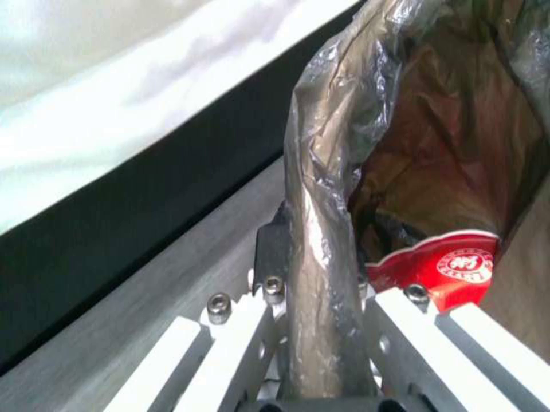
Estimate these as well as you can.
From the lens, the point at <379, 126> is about 0.12 meters away.
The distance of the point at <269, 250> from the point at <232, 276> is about 0.13 meters.
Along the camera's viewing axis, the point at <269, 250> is 0.12 meters out.
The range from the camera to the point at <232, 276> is 0.24 meters.
